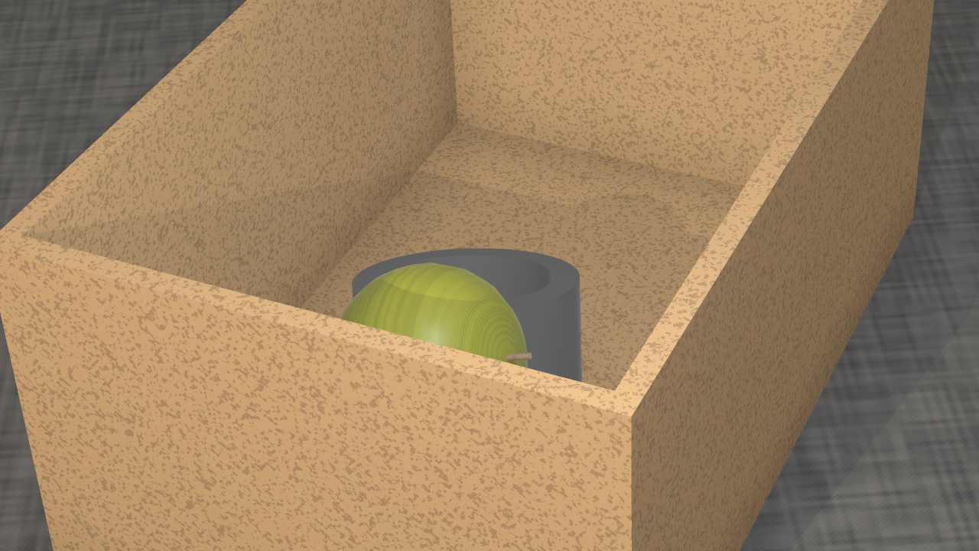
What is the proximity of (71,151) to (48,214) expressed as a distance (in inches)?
13.79

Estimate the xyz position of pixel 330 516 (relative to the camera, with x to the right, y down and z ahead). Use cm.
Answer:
(-6.0, 9.0, 81.1)

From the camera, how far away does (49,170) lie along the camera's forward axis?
3.782 feet

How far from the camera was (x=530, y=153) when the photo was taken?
3.746 ft

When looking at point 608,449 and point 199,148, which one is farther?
point 199,148

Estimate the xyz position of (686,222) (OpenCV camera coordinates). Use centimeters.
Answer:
(9.9, -2.7, 108.6)

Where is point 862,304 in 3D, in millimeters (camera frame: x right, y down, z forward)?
(176, 14, 1021)

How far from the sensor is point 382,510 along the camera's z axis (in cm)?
79.6

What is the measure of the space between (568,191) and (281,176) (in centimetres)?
18.2

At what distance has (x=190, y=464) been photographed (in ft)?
2.723

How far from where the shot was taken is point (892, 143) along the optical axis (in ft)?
3.284

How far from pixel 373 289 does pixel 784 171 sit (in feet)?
0.541

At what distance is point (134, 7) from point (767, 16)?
0.426 meters

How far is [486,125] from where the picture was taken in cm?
116.1

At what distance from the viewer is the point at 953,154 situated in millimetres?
1130

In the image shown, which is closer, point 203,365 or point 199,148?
point 203,365

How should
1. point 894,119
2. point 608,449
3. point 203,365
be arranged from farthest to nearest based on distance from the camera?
point 894,119
point 203,365
point 608,449

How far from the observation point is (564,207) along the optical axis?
1.101m

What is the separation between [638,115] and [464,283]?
302mm

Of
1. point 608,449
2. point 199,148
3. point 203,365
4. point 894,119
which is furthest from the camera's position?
point 894,119

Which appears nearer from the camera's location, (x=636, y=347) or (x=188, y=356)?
(x=188, y=356)

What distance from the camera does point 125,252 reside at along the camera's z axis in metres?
0.882

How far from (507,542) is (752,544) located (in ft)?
0.546
